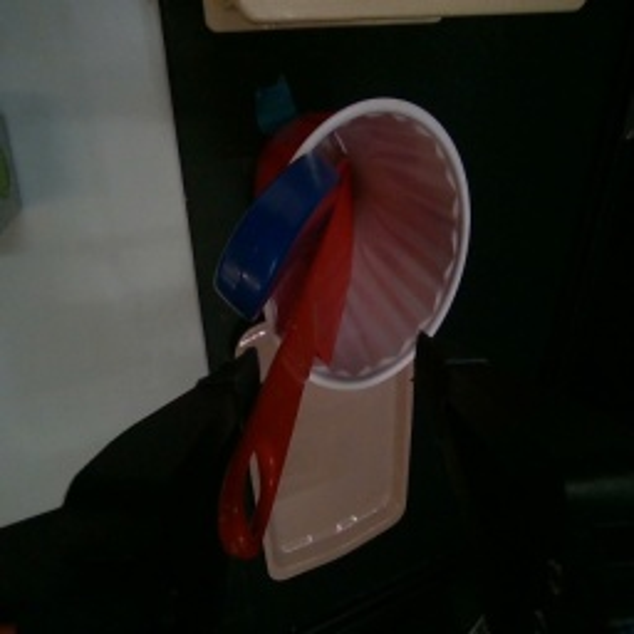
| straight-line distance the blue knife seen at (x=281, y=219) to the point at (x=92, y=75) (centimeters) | 16.1 |
